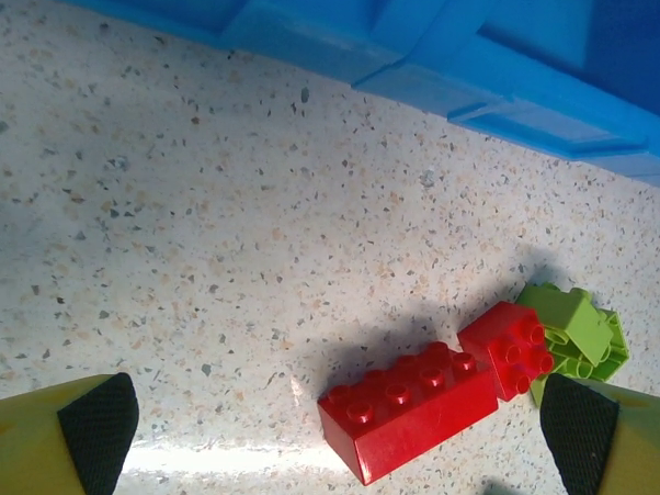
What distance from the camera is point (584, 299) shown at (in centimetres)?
18.8

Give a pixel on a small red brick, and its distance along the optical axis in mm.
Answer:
(509, 347), 181 mm

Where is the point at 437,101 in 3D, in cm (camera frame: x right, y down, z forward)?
(3.6, -4.9, 14.1)

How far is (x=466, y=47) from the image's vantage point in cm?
11.9

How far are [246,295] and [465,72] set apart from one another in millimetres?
102

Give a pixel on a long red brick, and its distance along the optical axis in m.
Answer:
(410,407), 0.154 m

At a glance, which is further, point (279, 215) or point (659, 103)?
point (659, 103)

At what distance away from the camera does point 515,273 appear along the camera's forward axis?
0.694 ft

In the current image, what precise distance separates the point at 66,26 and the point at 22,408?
10.9 cm

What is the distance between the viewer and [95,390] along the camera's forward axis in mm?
81

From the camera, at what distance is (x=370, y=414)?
0.15 meters

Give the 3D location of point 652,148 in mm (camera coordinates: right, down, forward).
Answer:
(125, -38, 162)

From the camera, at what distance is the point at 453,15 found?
0.318 ft

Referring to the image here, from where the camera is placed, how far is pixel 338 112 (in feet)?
0.54

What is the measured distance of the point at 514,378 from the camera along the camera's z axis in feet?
0.61

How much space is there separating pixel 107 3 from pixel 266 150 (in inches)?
2.50

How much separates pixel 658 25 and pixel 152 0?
21.3cm

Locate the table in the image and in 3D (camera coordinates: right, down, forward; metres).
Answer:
[202,200], at (-0.044, -0.016, 0.146)

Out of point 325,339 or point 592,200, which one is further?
point 592,200

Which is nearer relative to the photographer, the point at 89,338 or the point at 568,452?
the point at 568,452
